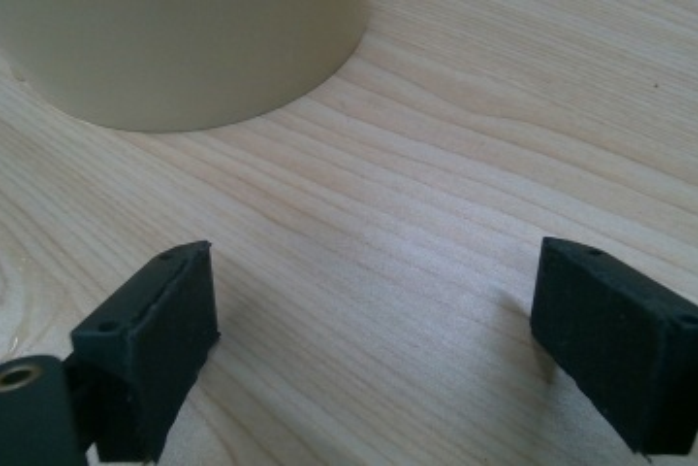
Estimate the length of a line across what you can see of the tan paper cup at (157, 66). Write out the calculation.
Real span ~ 9.7 cm
Edges: (12, 66), (338, 66)
Span in the image = 338 - 12 = 326 px
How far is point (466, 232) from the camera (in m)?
0.114
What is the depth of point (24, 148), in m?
0.129
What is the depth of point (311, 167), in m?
0.125
